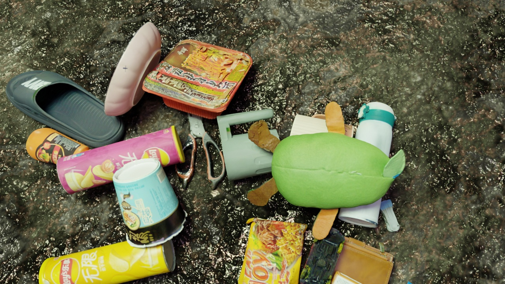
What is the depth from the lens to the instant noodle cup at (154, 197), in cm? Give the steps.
Opposite edges: (140, 159), (160, 244)
True size across the view ≈ 14.8 cm
Size in pixels = √((160 - 140)² + (244 - 159)²) = 87 px
Focal length ≈ 360 px
Depth = focal length × true size / size in pixels = 360 × 14.8 / 87 = 61.2 cm
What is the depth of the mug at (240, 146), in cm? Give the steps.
Opposite edges: (245, 112), (245, 178)
True size across the view ≈ 12.1 cm
Size in pixels = 178 - 112 = 66 px
Depth = focal length × true size / size in pixels = 360 × 12.1 / 66 = 66.0 cm
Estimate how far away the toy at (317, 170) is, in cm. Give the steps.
Opposite edges: (265, 150), (403, 151)
True size across the view ≈ 22.5 cm
Size in pixels = √((403 - 265)² + (151 - 150)²) = 138 px
Depth = focal length × true size / size in pixels = 360 × 22.5 / 138 = 58.7 cm
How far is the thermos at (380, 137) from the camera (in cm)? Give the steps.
Opposite edges: (380, 102), (356, 225)
True size across the view ≈ 22.6 cm
Size in pixels = √((380 - 356)² + (225 - 102)²) = 125 px
Depth = focal length × true size / size in pixels = 360 × 22.6 / 125 = 65.1 cm
